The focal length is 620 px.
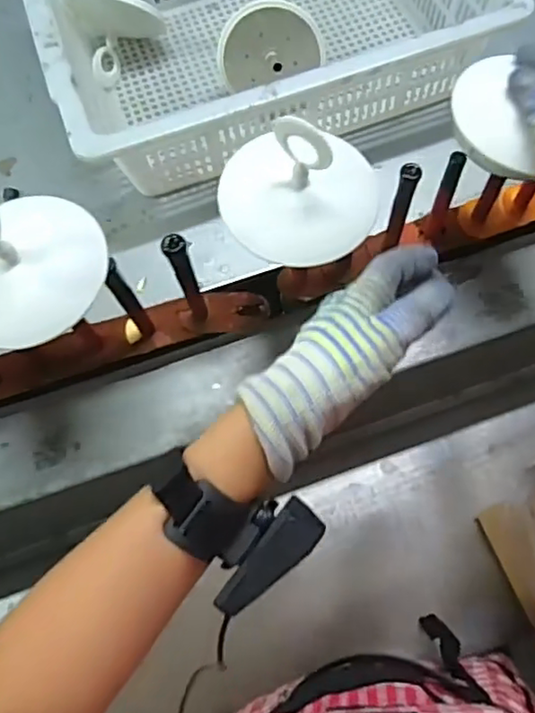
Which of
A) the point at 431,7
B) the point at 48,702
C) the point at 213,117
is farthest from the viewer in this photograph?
the point at 431,7

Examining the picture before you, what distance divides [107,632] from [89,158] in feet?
1.362

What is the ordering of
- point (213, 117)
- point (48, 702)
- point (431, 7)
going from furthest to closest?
point (431, 7)
point (213, 117)
point (48, 702)

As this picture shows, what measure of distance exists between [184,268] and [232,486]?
0.848 ft

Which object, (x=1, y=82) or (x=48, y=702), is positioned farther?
(x=1, y=82)

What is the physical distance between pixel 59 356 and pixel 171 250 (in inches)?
7.59

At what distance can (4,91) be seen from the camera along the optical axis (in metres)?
0.775

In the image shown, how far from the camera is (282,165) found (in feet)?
1.529

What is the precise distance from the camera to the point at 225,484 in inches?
13.33

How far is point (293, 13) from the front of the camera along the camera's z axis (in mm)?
659

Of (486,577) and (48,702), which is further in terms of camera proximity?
(486,577)

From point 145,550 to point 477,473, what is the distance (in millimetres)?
537

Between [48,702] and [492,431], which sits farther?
[492,431]

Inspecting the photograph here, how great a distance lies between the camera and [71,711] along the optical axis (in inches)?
12.80

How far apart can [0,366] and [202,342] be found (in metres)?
0.198

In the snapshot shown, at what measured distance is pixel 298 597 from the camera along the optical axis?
753 mm

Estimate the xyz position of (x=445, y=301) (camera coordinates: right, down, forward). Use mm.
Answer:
(105, -33, 360)

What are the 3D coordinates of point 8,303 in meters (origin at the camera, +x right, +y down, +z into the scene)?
(-0.188, -0.041, 0.457)

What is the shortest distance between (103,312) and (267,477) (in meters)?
0.320

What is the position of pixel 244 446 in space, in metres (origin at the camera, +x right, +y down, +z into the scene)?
(-0.012, 0.047, 0.341)

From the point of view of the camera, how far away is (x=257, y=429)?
33.6 centimetres

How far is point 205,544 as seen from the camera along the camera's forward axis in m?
0.345

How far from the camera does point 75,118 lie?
1.946 feet
